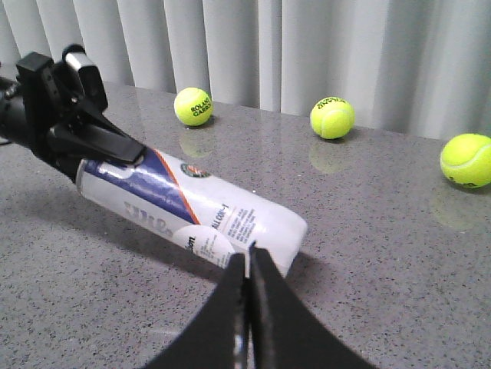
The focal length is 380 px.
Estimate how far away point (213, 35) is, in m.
0.736
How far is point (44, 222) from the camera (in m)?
0.460
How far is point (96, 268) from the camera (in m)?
0.390
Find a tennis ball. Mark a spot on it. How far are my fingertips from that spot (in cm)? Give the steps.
Where the fingertips would meet: at (252, 279), depth ≈ 11.7 cm
Tennis ball: at (466, 154), depth ≈ 46.6 cm
Forward = object depth − fingertip depth = 46.6 − 11.7 = 34.9 cm
Right of the fingertips ≈ 27.0 cm
Down from the fingertips ≈ -5.8 cm
Total distance = √(forward² + right² + down²) = √(34.9² + 27.0² + (-5.8)²) = 44.5 cm
